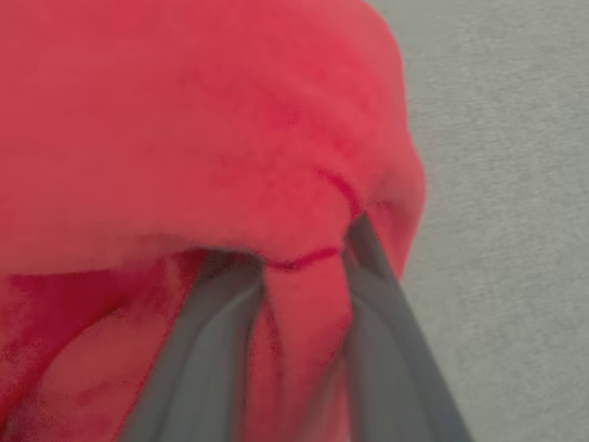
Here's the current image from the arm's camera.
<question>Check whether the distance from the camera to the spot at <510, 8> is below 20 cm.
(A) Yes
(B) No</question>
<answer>(B) No</answer>
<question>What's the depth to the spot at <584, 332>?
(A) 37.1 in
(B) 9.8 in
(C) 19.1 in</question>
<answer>(B) 9.8 in</answer>
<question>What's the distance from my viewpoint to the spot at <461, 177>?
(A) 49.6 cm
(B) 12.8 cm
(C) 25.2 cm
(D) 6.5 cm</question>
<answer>(C) 25.2 cm</answer>
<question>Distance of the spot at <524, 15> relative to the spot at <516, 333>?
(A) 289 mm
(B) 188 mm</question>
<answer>(B) 188 mm</answer>
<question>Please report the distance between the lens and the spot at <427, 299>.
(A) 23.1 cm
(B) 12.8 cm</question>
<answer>(A) 23.1 cm</answer>
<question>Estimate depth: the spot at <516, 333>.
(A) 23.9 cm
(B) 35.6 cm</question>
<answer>(A) 23.9 cm</answer>
